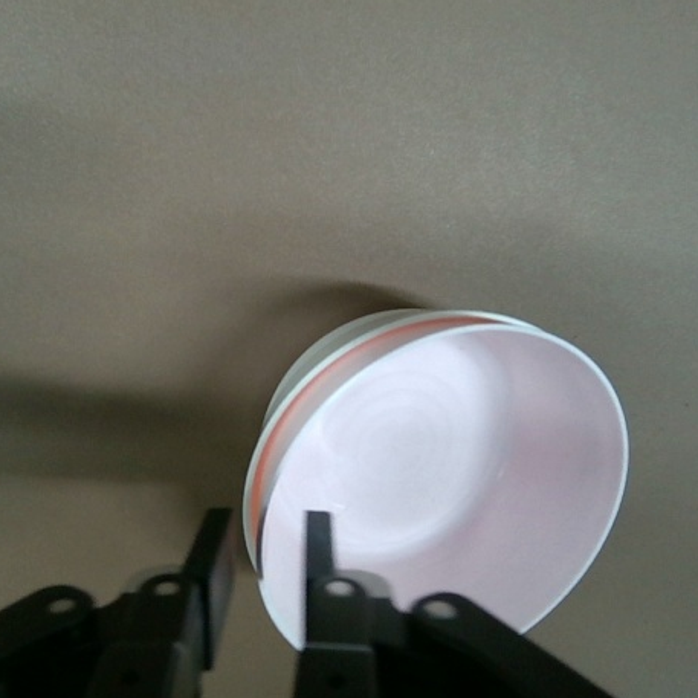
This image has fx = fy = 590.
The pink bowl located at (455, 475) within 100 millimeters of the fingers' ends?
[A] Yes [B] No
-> [A] Yes
